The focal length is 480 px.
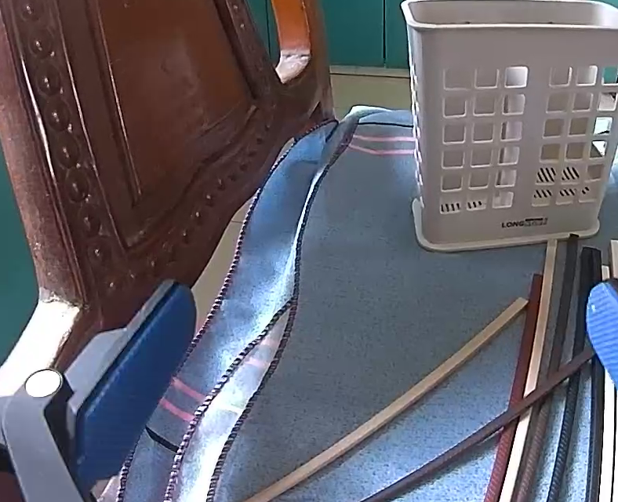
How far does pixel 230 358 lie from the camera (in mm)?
264

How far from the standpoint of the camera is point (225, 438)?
22.5cm

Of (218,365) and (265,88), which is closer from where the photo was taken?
(218,365)

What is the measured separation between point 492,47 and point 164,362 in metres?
0.220

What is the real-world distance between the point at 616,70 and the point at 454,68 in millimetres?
104

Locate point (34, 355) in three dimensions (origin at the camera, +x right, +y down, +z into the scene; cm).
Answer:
(-10.6, 4.5, 16.2)

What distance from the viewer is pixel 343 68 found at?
5.352ft

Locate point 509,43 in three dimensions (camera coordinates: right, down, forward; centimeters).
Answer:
(10.5, -10.8, 22.1)

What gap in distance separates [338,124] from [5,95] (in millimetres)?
315

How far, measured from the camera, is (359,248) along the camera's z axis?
1.053 feet

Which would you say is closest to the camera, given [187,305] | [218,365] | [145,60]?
[187,305]

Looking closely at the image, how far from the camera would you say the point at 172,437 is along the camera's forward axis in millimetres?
226

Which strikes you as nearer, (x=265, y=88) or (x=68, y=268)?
(x=68, y=268)

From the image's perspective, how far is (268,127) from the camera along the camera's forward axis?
1.007 ft

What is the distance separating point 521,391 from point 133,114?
0.755ft

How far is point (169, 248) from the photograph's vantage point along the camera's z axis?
0.225m

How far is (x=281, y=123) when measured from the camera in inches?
12.75

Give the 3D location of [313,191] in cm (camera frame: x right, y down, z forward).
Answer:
(0.3, -4.3, 34.9)

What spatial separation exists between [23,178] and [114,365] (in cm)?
10.9

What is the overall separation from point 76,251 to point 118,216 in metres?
0.029

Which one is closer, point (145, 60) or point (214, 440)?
point (145, 60)

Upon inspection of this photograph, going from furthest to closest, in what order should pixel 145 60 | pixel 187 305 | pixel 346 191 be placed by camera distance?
pixel 346 191 > pixel 145 60 > pixel 187 305

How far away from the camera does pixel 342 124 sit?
0.421 metres
